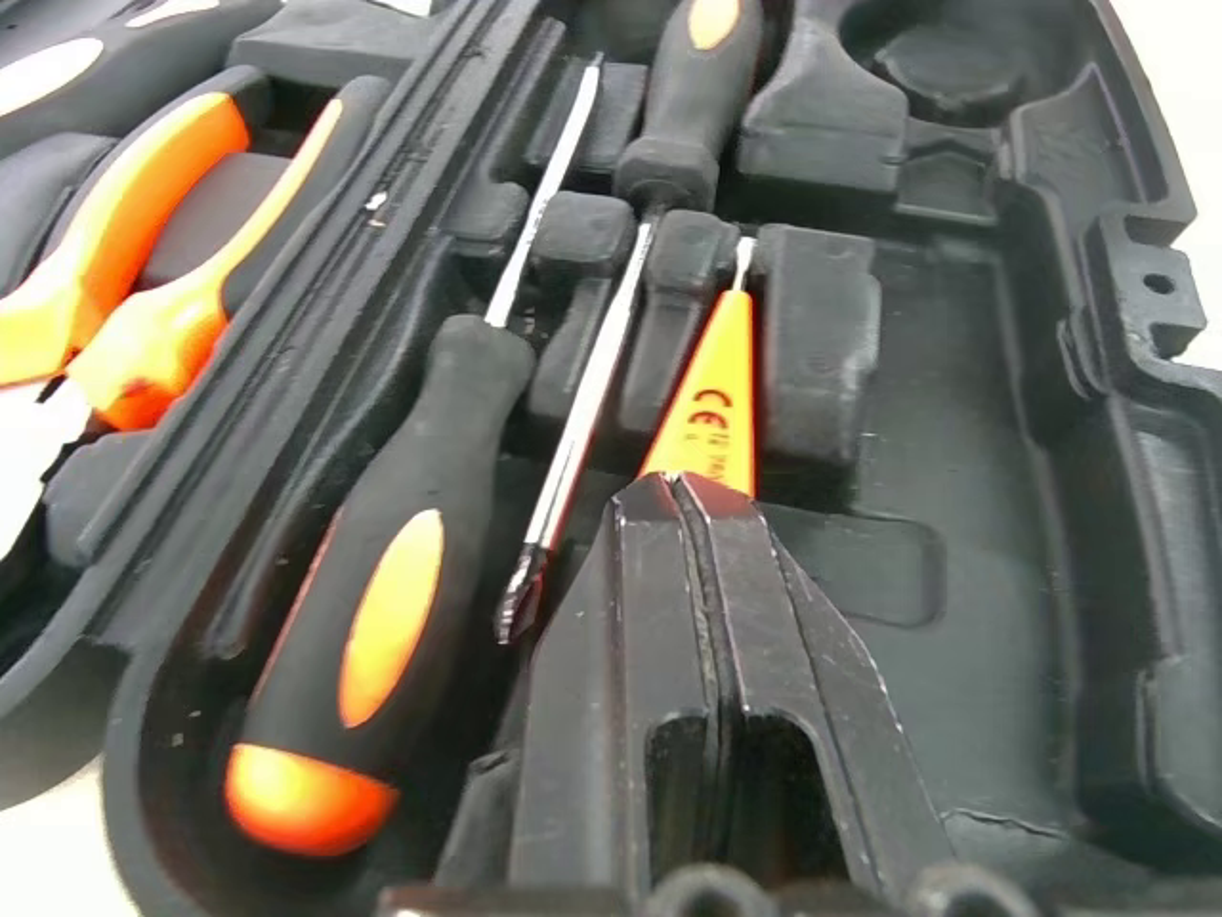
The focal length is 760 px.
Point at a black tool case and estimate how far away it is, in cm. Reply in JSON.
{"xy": [909, 682], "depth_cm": 11.3}
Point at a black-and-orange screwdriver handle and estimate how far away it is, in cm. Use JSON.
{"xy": [715, 37], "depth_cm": 17.5}
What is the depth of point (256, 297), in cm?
12.7
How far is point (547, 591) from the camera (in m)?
0.11
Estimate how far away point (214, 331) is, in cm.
13.1
